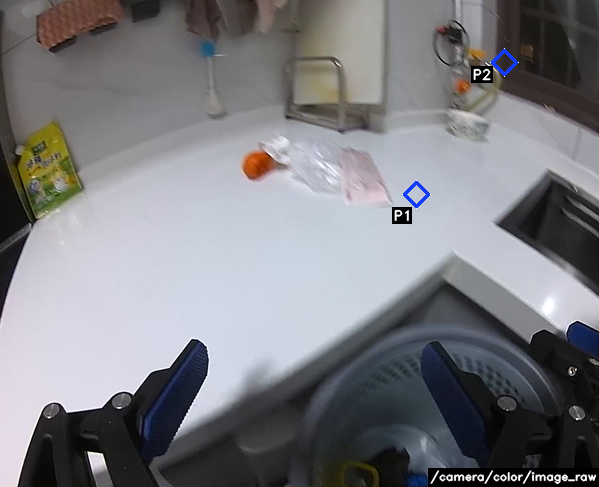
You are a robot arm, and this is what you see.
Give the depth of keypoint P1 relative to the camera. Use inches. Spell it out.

thirteen inches

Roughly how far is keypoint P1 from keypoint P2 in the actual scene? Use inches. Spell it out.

thirty inches

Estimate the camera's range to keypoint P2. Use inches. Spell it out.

twenty-two inches

